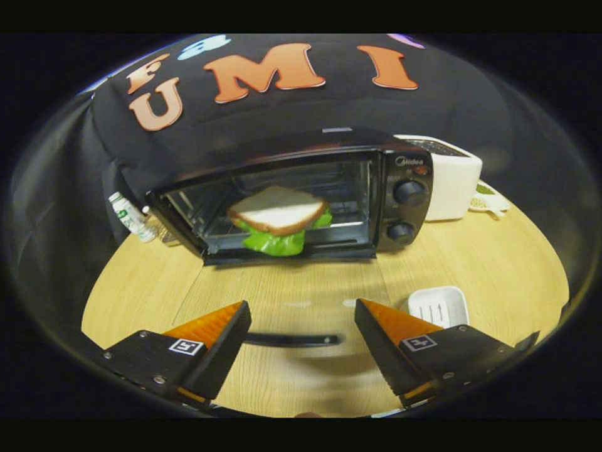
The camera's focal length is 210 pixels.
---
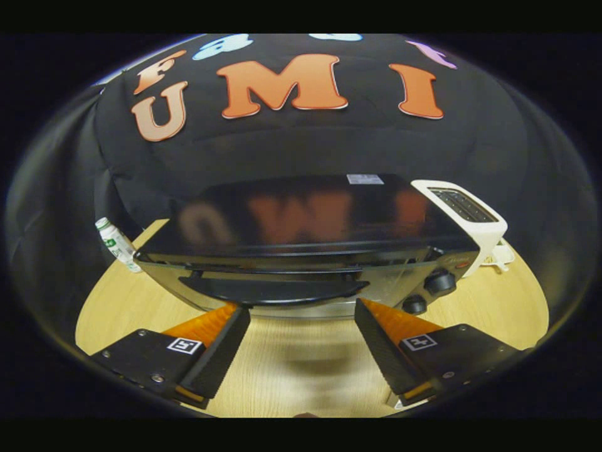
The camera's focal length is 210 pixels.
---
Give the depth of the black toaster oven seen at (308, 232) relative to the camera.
197 mm
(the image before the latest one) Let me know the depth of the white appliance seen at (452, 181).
247 mm
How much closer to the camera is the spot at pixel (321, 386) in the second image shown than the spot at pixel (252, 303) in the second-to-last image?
90 mm
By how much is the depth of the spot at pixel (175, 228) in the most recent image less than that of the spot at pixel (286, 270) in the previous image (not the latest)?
90 mm
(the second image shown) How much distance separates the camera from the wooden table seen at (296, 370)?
219 mm
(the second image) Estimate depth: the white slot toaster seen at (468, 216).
277 mm
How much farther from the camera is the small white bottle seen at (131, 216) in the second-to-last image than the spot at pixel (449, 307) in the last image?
185 mm
